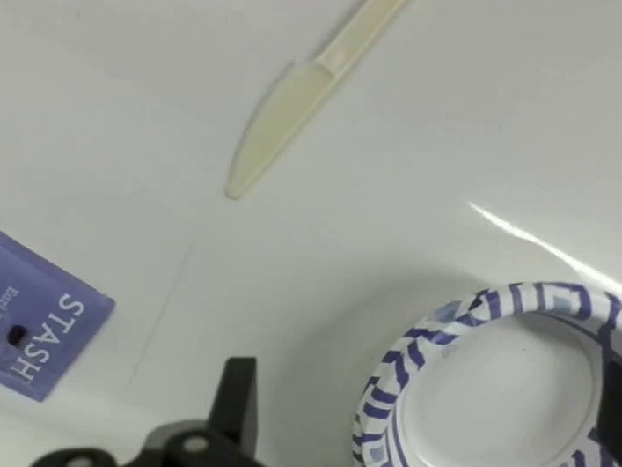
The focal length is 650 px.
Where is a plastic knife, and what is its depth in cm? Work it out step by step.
Pixel: (287, 110)
Endpoints: (287, 71), (322, 101)
Apparent span = √((322 − 287)² + (101 − 71)²) = 46 px
Actual span ≈ 1.8 cm
Distance = focal length × actual span ÷ apparent span = 650 × 1.8 ÷ 46 = 25.4 cm
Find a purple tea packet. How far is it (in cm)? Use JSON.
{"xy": [7, 308], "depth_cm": 29.4}
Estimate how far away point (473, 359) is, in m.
0.323
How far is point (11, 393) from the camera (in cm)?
31.3
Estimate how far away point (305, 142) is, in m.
0.279
